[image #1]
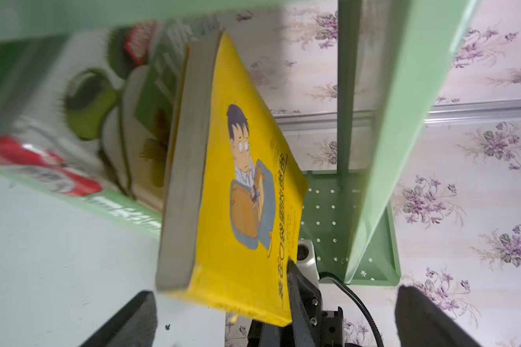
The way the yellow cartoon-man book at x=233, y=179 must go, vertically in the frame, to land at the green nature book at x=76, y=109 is up.
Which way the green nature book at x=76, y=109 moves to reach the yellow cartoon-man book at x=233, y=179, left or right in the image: right.
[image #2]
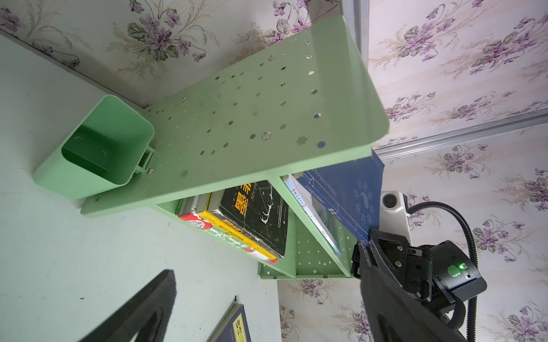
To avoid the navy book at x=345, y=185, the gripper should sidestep left.
